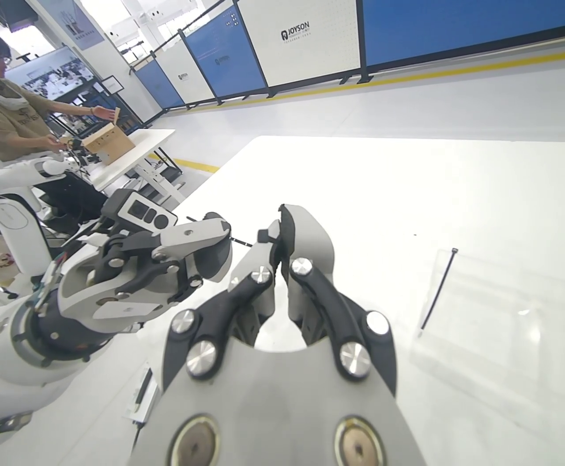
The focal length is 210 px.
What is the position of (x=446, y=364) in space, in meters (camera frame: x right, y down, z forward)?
(0.153, 0.134, 0.187)

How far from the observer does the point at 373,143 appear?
432 mm

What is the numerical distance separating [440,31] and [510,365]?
7.952 ft

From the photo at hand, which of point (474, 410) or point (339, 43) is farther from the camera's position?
point (339, 43)

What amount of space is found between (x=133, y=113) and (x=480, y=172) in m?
5.99

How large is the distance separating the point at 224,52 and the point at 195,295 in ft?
11.72

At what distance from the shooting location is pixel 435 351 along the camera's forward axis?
195 millimetres

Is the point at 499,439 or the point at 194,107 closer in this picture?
the point at 499,439

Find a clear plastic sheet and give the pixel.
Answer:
[485, 317]

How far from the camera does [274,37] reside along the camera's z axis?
2.27 meters

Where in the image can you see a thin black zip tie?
(240,242)

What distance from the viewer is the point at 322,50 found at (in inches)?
83.41

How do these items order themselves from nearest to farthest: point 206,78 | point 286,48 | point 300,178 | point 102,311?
point 102,311 < point 300,178 < point 286,48 < point 206,78

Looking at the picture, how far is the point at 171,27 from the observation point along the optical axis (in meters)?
3.58

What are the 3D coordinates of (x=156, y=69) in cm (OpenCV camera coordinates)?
(-252.9, -301.8, 385.1)

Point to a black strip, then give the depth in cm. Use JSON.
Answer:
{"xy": [141, 393], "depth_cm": 92.6}

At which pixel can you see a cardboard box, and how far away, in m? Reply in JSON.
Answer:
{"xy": [108, 141], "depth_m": 1.341}

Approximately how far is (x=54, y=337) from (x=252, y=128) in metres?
2.55

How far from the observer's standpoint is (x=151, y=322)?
0.34 metres

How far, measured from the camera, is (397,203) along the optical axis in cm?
31.7

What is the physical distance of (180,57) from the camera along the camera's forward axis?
3.29 meters
